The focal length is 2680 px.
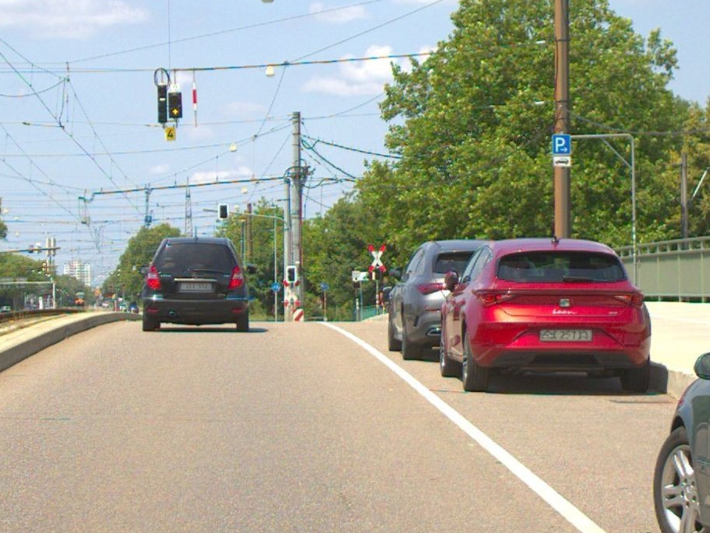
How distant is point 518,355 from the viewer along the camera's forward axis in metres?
24.9

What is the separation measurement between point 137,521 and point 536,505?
2.34 m

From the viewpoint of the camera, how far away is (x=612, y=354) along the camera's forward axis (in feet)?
81.6

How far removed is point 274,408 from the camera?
22.6 metres

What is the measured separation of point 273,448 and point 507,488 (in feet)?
10.2

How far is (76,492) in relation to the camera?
50.4ft

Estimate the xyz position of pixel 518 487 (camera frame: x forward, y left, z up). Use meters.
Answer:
(15.96, -0.97, -1.30)

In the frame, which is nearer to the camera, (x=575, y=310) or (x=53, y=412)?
(x=53, y=412)

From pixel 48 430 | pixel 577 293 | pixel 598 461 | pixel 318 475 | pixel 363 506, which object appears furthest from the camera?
pixel 577 293

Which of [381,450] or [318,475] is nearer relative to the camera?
[318,475]

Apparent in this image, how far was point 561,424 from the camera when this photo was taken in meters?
21.1

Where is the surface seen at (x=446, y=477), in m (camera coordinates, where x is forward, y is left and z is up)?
(16.64, -0.57, -1.30)

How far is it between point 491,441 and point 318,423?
2.12 m

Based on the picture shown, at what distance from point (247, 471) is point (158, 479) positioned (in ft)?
3.01

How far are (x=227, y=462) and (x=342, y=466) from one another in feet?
2.60

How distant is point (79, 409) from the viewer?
22227 mm

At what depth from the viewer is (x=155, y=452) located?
1803cm

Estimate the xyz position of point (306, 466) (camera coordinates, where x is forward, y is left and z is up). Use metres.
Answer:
(17.49, 0.31, -1.30)

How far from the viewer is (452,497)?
15.4 m

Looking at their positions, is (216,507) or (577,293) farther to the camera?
(577,293)

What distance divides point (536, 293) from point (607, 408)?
1.95 metres

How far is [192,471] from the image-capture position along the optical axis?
16.9 meters

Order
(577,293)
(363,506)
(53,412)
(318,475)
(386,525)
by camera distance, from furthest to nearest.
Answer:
(577,293)
(53,412)
(318,475)
(363,506)
(386,525)
